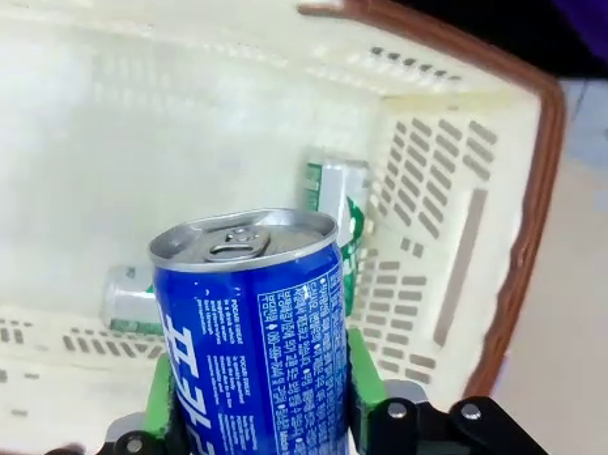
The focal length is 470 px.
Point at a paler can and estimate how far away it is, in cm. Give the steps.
Position in the image: (130, 301)
Edges: (128, 265), (131, 332)
Size in pixels = √((131 − 128)² + (332 − 265)²) = 67 px
Physical size ≈ 5.5 cm
Distance from the camera = focal length × physical size ÷ size in pixels = 470 × 5.5 ÷ 67 = 38.6 cm
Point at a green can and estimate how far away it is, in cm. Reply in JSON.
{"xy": [340, 200], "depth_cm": 36.7}
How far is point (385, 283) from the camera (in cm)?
36.6
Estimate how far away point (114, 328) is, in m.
0.365
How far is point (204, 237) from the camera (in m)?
0.121
